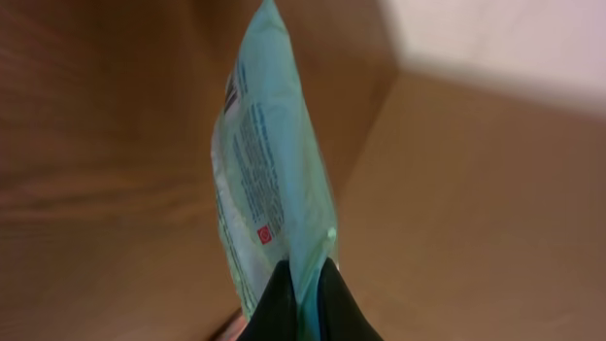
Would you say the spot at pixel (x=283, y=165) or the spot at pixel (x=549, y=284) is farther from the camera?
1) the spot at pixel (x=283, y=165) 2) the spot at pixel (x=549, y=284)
2) the spot at pixel (x=549, y=284)
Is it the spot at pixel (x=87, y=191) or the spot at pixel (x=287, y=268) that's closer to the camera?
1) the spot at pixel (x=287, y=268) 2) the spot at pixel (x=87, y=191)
1) the spot at pixel (x=287, y=268)
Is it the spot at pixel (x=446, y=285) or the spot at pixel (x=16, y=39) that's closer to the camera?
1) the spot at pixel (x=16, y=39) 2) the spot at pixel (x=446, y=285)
1) the spot at pixel (x=16, y=39)
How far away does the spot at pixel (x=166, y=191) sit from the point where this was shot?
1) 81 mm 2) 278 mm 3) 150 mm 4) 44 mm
2) 278 mm
